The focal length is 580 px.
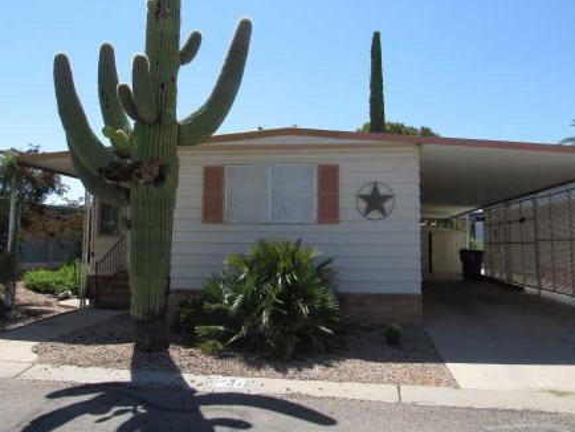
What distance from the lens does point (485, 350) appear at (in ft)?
27.7

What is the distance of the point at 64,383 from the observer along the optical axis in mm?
6534

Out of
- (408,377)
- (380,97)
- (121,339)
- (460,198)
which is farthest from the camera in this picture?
(380,97)

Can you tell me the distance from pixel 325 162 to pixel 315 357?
353 cm

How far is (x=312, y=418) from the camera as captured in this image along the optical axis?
544 centimetres

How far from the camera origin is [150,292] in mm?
7538

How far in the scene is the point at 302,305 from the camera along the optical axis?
7.88 metres

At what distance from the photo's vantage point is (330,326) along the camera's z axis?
8.25m

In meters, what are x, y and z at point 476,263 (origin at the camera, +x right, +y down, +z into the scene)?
(6.83, 1.69, 21.49)

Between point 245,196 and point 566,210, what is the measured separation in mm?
7807

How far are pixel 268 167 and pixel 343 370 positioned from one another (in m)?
4.06

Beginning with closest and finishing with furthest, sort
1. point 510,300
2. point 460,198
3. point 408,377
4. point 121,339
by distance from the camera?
point 408,377, point 121,339, point 510,300, point 460,198

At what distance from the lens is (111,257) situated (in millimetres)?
13462

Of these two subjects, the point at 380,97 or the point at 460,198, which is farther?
the point at 380,97

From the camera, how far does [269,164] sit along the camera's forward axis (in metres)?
10.1

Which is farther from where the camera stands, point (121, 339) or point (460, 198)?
point (460, 198)

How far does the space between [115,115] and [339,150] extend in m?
3.87

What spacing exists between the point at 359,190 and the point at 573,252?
5943 millimetres

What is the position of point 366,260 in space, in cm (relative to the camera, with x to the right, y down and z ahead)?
(131, 73, 978)

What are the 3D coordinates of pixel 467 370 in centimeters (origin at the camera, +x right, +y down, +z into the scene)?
(220, 189, 734)

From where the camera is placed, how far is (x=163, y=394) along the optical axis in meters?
6.18

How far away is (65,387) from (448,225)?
93.1 ft
